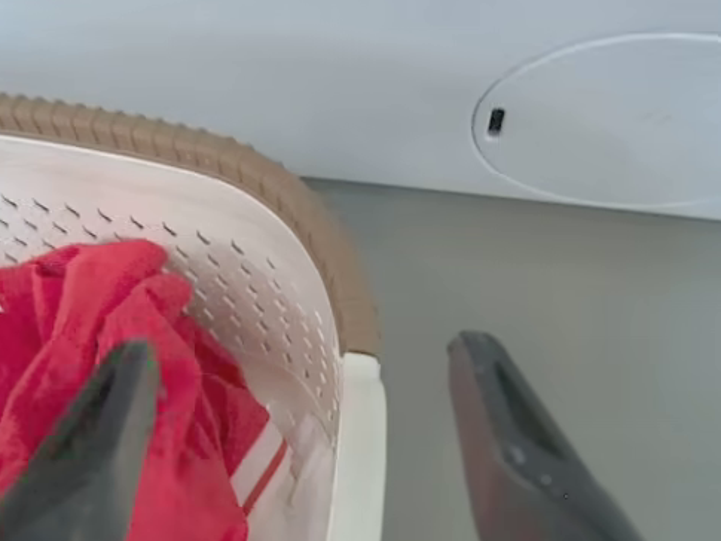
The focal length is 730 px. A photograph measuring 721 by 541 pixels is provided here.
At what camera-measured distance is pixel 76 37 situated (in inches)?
9.30

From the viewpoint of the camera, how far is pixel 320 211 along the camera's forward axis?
181 millimetres

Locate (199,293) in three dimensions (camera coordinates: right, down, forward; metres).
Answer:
(-0.055, 0.008, 0.248)

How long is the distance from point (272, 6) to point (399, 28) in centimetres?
3.8

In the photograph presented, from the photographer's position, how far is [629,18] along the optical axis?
195 mm

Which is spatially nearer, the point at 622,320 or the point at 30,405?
the point at 30,405

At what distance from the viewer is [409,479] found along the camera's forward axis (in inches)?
11.54

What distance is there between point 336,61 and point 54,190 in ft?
0.326

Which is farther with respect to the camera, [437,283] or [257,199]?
[437,283]

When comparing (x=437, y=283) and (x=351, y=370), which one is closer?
(x=351, y=370)

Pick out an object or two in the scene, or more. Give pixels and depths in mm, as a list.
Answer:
- round cover (654,118): 239 mm

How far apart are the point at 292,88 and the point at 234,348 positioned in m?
0.094

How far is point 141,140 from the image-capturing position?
0.192 m

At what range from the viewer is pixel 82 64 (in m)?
0.251

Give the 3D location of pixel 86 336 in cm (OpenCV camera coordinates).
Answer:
(-8.4, 2.1, 21.7)

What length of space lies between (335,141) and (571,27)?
10.8 centimetres

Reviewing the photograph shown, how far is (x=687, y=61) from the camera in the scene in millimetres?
209

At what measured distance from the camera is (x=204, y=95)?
10.33 inches
